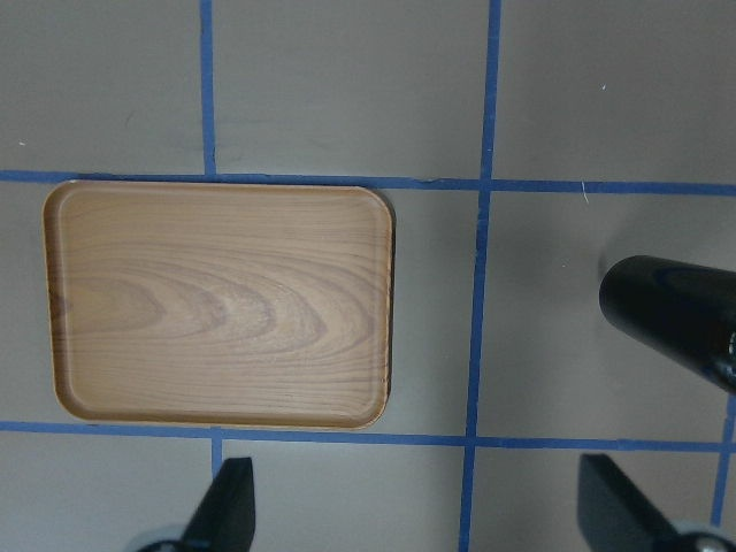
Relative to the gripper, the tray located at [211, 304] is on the left.
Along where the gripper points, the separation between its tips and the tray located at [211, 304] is 33 cm.
